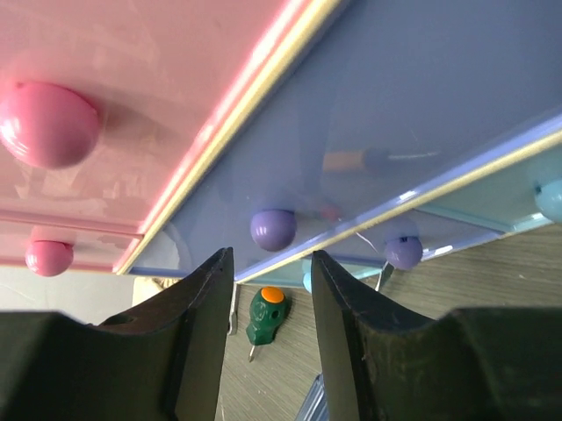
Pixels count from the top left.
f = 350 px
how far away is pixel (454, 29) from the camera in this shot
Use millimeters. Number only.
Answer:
63
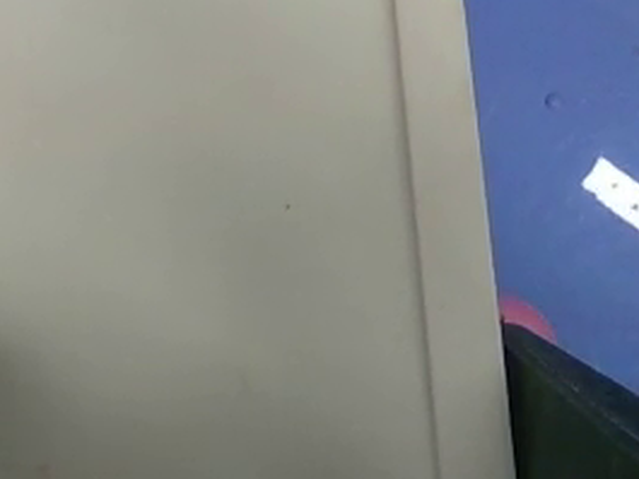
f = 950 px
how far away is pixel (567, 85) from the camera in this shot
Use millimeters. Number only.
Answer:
298
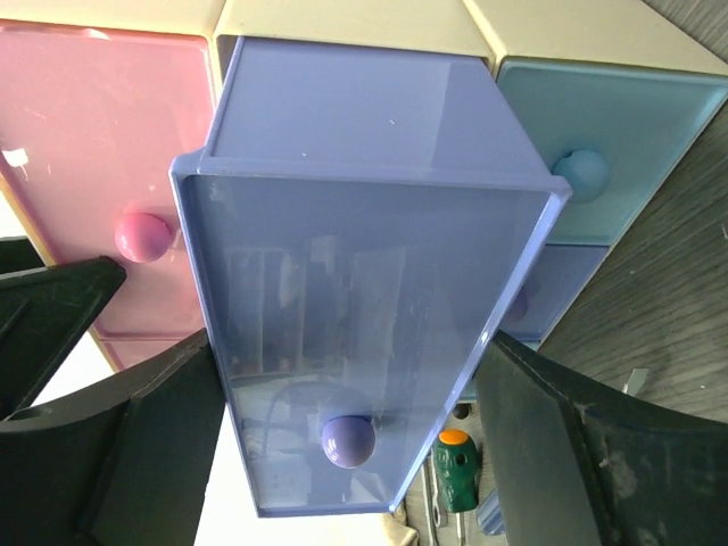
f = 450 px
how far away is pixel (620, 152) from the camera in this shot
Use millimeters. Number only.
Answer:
150
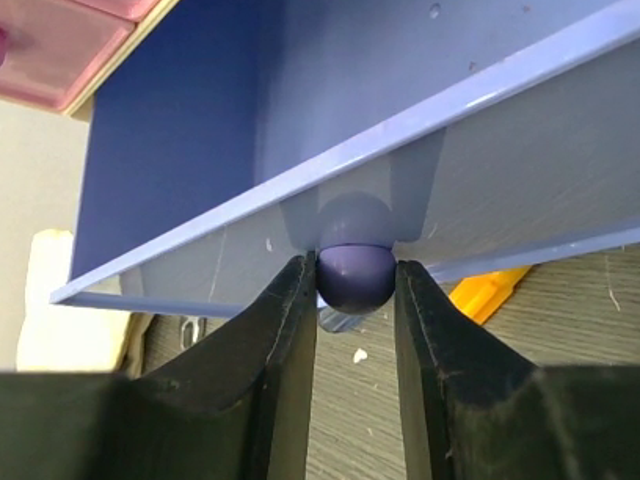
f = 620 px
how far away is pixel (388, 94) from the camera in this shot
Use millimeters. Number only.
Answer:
195
